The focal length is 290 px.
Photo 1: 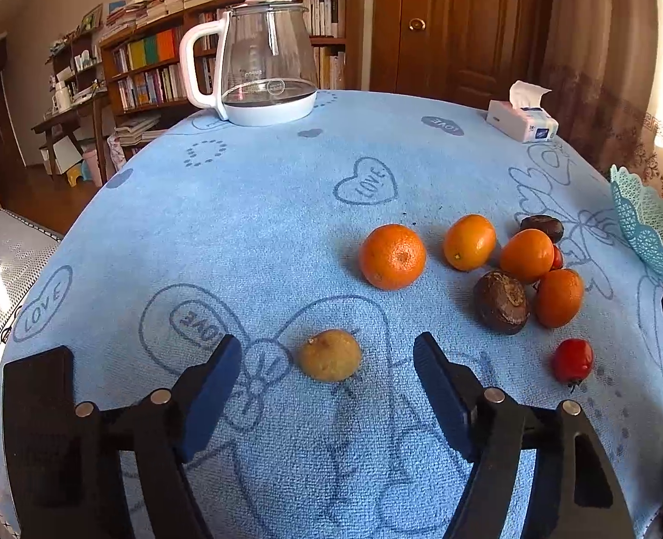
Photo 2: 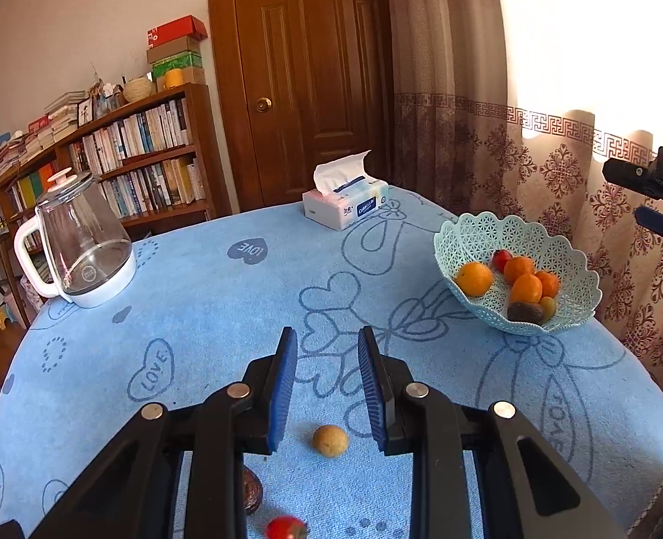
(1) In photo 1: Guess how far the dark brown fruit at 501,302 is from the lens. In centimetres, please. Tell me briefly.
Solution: 14.6cm, roughly.
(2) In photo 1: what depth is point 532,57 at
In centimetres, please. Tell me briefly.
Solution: Roughly 81.4cm from the viewpoint.
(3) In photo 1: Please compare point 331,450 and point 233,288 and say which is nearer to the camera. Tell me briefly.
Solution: I'd say point 331,450.
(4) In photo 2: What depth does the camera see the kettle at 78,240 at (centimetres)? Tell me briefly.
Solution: Roughly 30.6cm from the viewpoint.
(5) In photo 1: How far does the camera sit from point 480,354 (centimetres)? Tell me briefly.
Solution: It's 14.7cm away.
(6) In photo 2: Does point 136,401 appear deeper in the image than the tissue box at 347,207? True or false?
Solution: False
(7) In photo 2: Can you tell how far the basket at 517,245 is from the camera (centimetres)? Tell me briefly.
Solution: The camera is 34.6cm from the basket at 517,245.
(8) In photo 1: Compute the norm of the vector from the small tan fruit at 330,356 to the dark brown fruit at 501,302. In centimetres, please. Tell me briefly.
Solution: Straight line: 10.2cm.
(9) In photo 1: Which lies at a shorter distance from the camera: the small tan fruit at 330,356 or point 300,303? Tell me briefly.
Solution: Looks like the small tan fruit at 330,356.
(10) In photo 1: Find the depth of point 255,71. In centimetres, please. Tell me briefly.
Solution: I'd say 31.7cm.
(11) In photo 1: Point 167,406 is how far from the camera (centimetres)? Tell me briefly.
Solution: It's about 6.4cm away.
